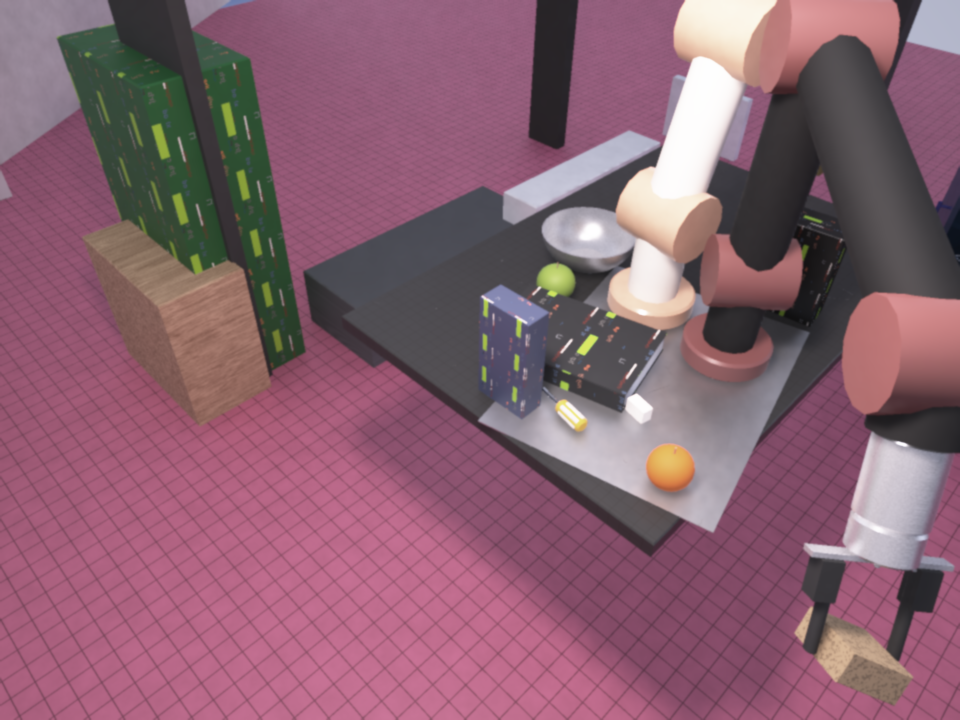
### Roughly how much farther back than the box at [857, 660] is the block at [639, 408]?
38.9 centimetres

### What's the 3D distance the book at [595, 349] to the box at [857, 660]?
56.0 centimetres

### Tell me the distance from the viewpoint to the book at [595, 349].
109.7 centimetres

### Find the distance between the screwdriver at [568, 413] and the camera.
101.5 centimetres

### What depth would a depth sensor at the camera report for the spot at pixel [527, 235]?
139.8 centimetres

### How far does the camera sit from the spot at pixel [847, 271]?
132.3 centimetres

